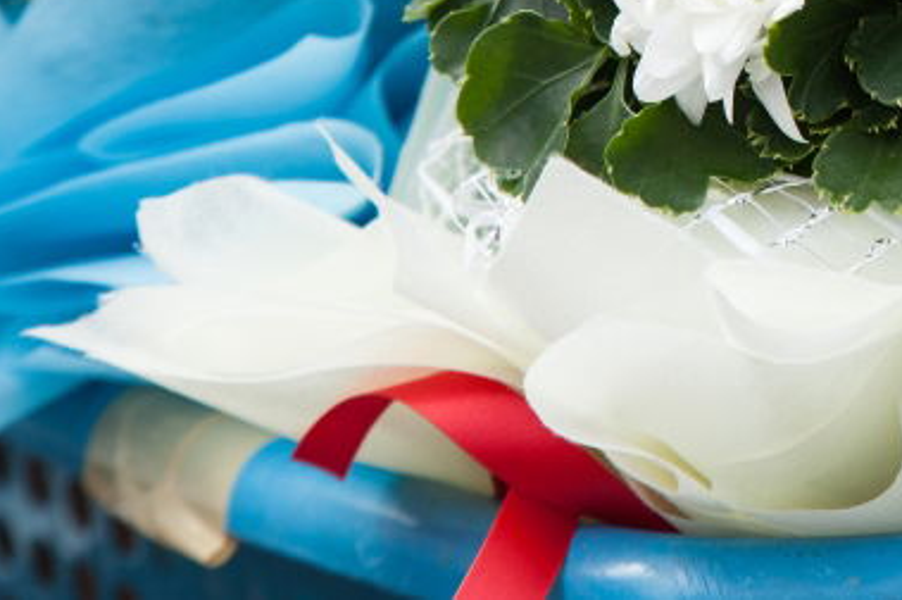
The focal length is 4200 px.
Prompt: Please check if the red ribbon's width goes beyond 0.05 m.
Response: no

Prompt: Tell me the distance between the camera and the red ribbon. (in meters) Tell me briefly.
Response: Looks like 0.675 m.

